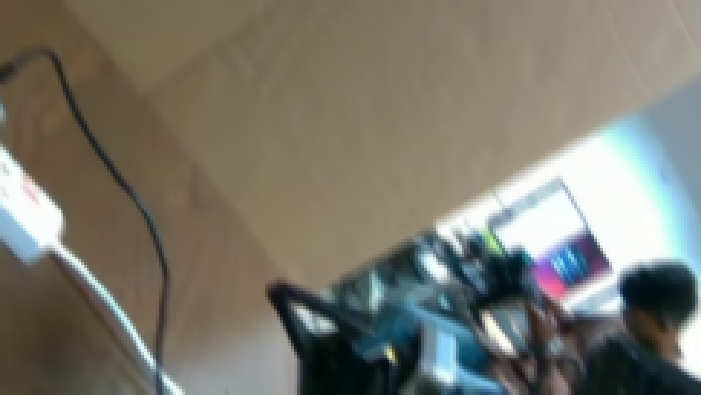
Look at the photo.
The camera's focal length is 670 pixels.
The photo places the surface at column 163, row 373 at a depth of 62.3 centimeters.
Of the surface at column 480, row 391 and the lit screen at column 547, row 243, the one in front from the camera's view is the surface at column 480, row 391.
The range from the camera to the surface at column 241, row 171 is 98.6 centimeters.
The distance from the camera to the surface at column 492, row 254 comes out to 295.0 centimeters.
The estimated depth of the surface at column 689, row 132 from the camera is 361.4 centimeters.
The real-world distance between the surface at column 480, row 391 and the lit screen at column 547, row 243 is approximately 313.3 centimeters.
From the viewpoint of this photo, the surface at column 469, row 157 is 98.6 centimeters away.
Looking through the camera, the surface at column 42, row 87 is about 69.2 centimeters away.
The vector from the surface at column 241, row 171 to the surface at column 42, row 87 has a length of 35.1 centimeters.
